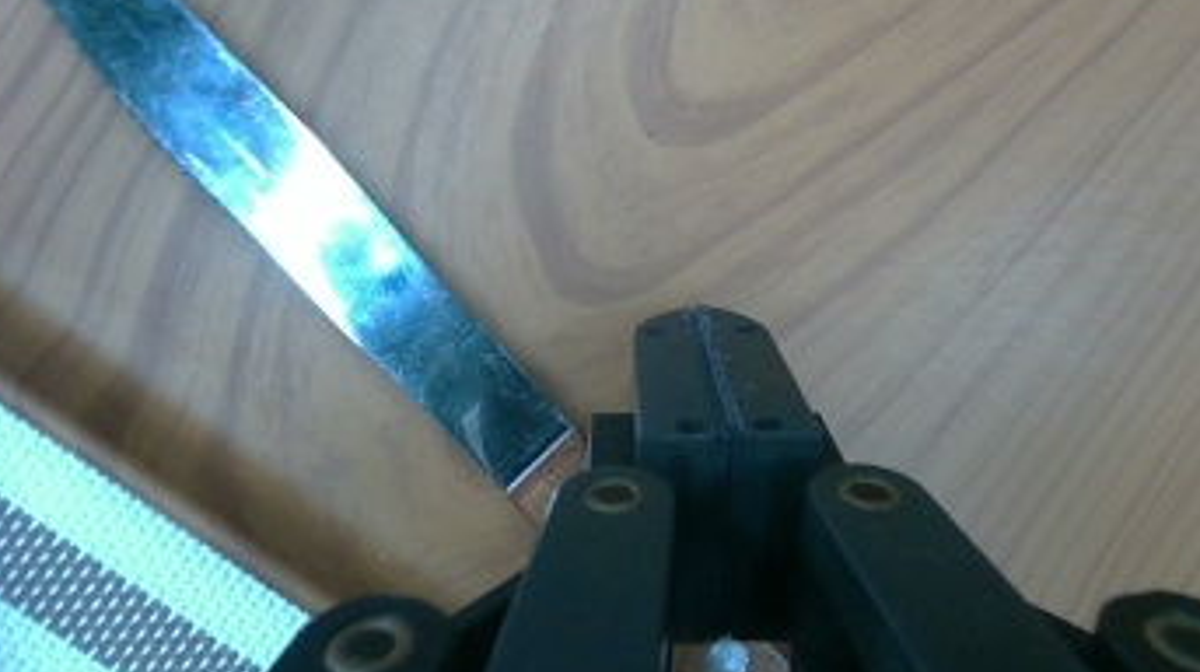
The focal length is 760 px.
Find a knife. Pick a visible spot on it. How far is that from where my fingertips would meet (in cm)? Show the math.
Where the fingertips would meet: pixel (703, 362), depth ≈ 11.2 cm
Knife: pixel (208, 110), depth ≈ 10.4 cm
Forward = object depth − fingertip depth = 10.4 − 11.2 = -0.8 cm
Right of the fingertips ≈ -6.9 cm
Down from the fingertips ≈ -3.5 cm
Total distance = √(forward² + right² + down²) = √((-0.8)² + (-6.9)² + (-3.5)²) = 7.8 cm
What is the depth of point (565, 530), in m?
0.064
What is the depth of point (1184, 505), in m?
0.122
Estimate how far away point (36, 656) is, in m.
0.103
